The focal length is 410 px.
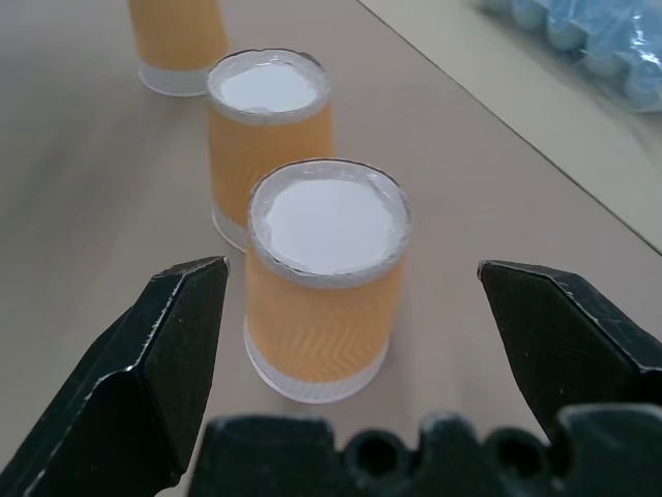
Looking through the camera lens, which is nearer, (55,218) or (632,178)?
(55,218)

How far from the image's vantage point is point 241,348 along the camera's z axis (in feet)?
0.61

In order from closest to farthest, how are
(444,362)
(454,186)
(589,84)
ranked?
(444,362) → (454,186) → (589,84)

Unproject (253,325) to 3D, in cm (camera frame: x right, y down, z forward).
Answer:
(-3.0, 3.2, 16.9)

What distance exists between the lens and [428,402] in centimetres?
17.9

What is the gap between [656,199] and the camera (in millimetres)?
277

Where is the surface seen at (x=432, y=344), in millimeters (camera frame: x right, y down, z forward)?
(52, 46, 196)

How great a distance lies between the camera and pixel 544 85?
14.30 inches

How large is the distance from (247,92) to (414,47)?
272mm

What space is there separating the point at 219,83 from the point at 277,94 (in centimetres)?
2.6

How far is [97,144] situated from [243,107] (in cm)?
14.6

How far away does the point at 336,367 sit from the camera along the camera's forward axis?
0.16 metres

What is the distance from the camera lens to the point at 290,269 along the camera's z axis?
13.2 centimetres

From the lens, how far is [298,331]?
0.15 metres

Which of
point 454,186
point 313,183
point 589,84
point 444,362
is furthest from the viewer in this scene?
point 589,84

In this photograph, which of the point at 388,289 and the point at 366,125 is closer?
the point at 388,289

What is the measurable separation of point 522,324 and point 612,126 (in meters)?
0.34

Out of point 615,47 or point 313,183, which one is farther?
point 615,47

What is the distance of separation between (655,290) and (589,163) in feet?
0.36

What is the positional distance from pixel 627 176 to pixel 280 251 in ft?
0.94

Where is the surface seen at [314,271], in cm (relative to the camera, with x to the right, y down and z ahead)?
(-0.3, 0.8, 13.1)

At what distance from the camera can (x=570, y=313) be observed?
6.9cm

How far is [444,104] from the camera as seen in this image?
33.1cm
